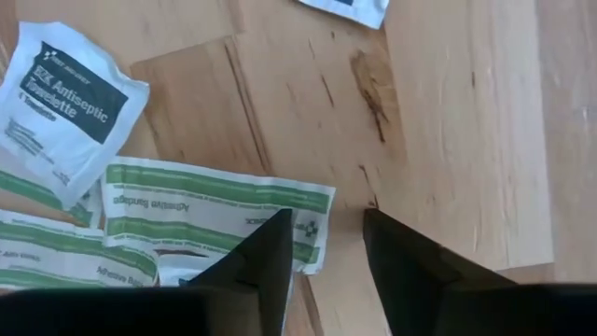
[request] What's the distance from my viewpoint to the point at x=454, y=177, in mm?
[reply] 98
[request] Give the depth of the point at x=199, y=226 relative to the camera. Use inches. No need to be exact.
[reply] 4
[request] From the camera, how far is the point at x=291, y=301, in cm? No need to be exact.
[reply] 12
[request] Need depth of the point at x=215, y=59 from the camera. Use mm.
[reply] 96
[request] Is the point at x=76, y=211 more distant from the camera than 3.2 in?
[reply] Yes
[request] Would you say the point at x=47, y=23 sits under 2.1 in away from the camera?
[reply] No
